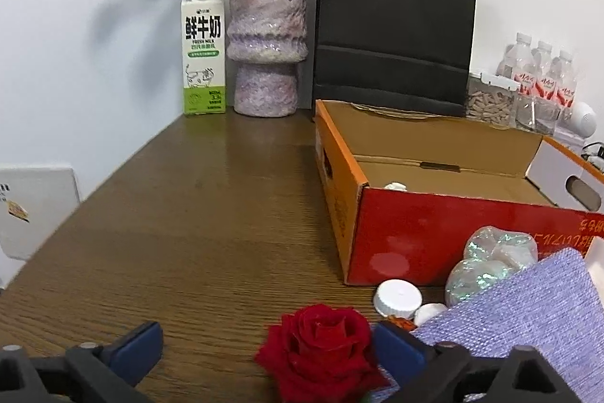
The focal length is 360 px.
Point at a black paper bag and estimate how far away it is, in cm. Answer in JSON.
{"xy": [394, 6], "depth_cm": 44.0}
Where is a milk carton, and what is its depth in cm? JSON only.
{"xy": [203, 21], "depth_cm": 49.9}
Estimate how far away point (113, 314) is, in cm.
20.3
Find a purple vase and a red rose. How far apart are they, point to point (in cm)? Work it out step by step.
Purple vase: pixel (267, 47), depth ≈ 48.9 cm
Red rose: pixel (320, 357), depth ≈ 13.5 cm
Difference in the image plane ≈ 33.7 cm
Depth difference = 48.9 - 13.5 = 35.4 cm
Total distance = sqrt(difference in the image plane^2 + depth difference^2) = sqrt(33.7^2 + 35.4^2) = 48.9 cm
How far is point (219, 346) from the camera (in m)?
0.187
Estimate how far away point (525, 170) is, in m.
0.398
